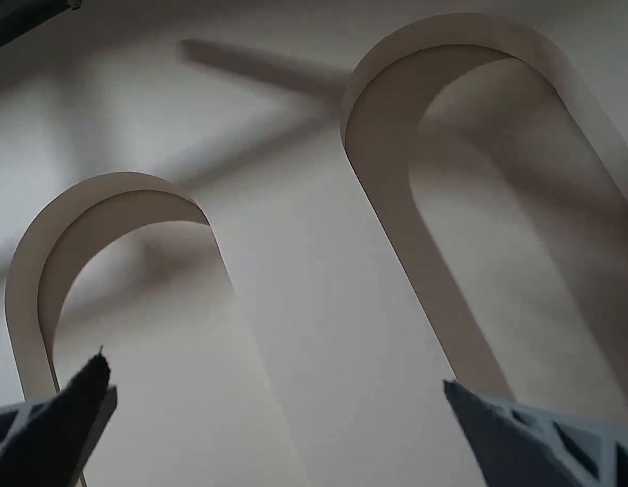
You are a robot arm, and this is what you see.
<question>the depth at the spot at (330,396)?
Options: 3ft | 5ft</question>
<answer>5ft</answer>
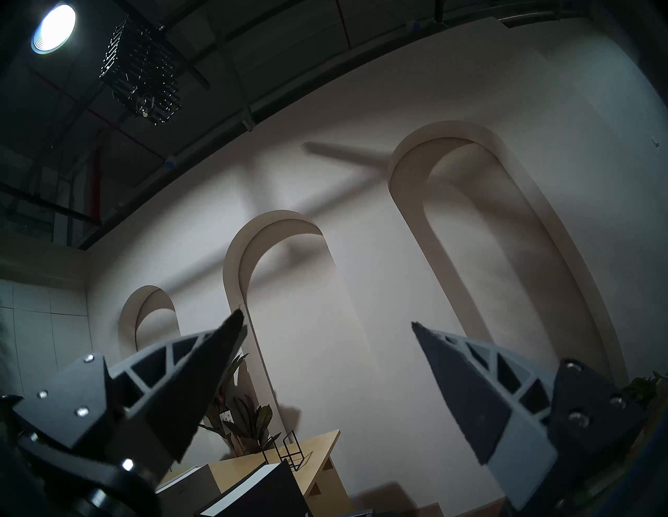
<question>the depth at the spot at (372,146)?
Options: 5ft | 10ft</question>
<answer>5ft</answer>
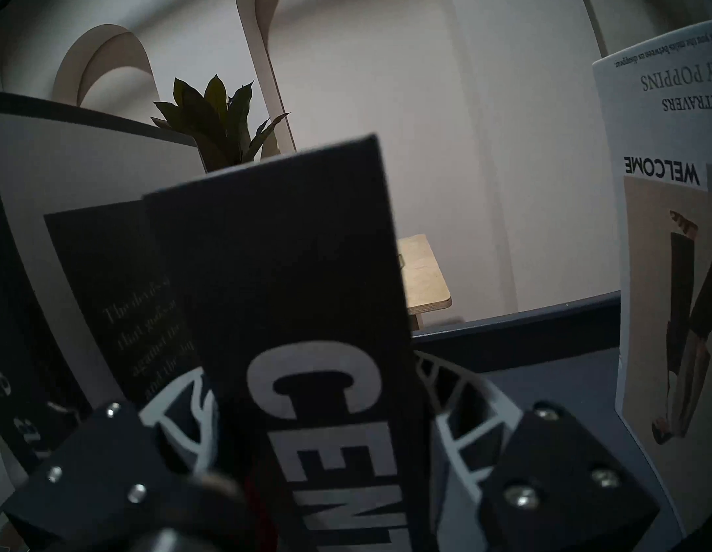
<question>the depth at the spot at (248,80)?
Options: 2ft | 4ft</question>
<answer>4ft</answer>
